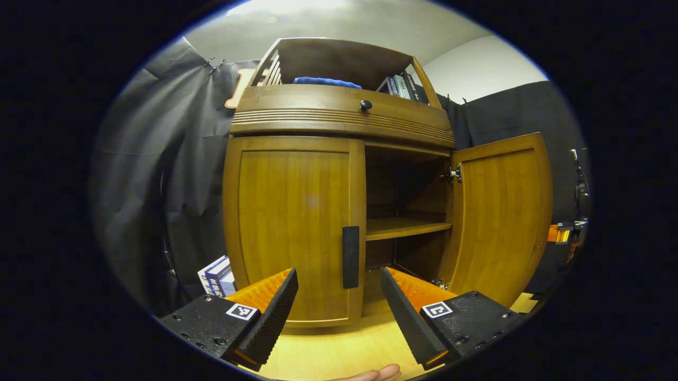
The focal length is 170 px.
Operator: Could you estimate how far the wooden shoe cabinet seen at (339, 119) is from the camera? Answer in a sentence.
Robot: I'd estimate 30.4 cm.
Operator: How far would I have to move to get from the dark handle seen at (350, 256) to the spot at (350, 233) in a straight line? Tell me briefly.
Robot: Straight line: 5.0 cm.
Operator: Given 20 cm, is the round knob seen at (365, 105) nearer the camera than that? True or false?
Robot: False.
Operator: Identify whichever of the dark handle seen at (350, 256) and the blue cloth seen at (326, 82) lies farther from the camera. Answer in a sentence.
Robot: That would be the blue cloth.
